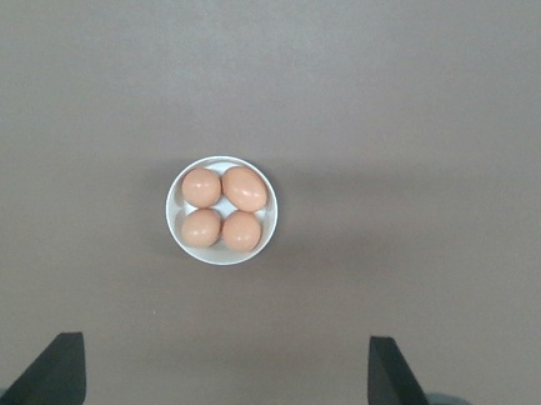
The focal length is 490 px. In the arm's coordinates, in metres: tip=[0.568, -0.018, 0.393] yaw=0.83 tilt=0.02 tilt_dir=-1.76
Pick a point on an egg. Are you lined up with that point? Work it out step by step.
Egg: pixel (244, 188)
Spot straight below the gripper: (256, 185)
Gap right in the image ≈ -0.013 m
Gap up in the image ≈ -0.004 m
Image right, in the arm's axes = (cos(yaw), sin(yaw)) = (cos(0.83), sin(0.83)) = (0.675, 0.738)
Image up, in the arm's axes = (-sin(yaw), cos(yaw)) = (-0.738, 0.675)
Move = gap right * image right + gap up * image up = -0.013 * (0.675, 0.738) + (-0.004) * (-0.738, 0.675) = (-0.006, -0.012) m
Goal = tip + move = (0.568, -0.018) + (-0.006, -0.012) = (0.562, -0.030) m
Length of the move = sqrt((-0.006)^2 + (-0.012)^2) = 0.013 m
Lined up (within 0.02 m)? 0.013 < 0.02, so yes
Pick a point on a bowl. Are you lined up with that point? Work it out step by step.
Bowl: pixel (216, 254)
Spot straight below the gripper: (256, 185)
Gap right in the image ≈ -0.046 m
Gap up in the image ≈ -0.080 m
Image right, in the arm's axes = (cos(yaw), sin(yaw)) = (cos(0.83), sin(0.83)) = (0.675, 0.738)
Image up, in the arm's axes = (-sin(yaw), cos(yaw)) = (-0.738, 0.675)
Move = gap right * image right + gap up * image up = -0.046 * (0.675, 0.738) + (-0.080) * (-0.738, 0.675) = (0.028, -0.088) m
Goal = tip + move = (0.568, -0.018) + (0.028, -0.088) = (0.596, -0.106) m
Length of the move = sqrt(0.028^2 + (-0.088)^2) = 0.092 m
Lined up (within 0.02 m)? 0.092 >= 0.02, so no
